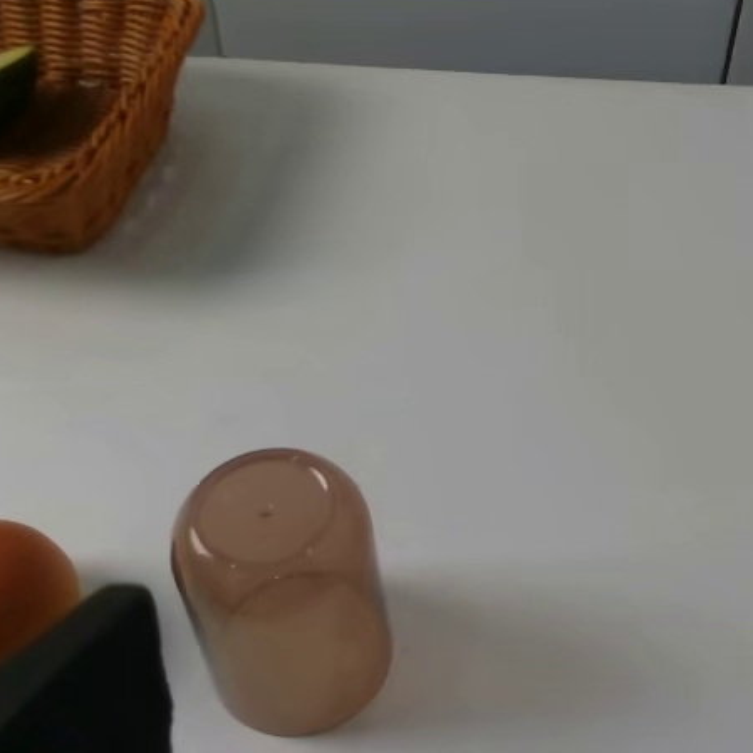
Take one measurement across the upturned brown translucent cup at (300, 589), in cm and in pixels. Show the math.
True size ≈ 6.1 cm
Opposite edges: (187, 610), (380, 575)
Size in the image = √((380 - 187)² + (610 - 575)²) = 196 px
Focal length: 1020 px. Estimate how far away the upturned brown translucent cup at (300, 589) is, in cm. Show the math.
Depth = focal length · true size / size in the image = 1020 · 6.1 / 196 = 31.7 cm
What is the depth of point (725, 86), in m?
0.679
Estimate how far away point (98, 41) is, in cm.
61.3
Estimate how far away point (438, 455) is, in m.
0.458
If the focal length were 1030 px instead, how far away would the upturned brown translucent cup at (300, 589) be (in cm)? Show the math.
Depth = focal length · true size / size in the image = 1030 · 6.1 / 196 = 32.1 cm
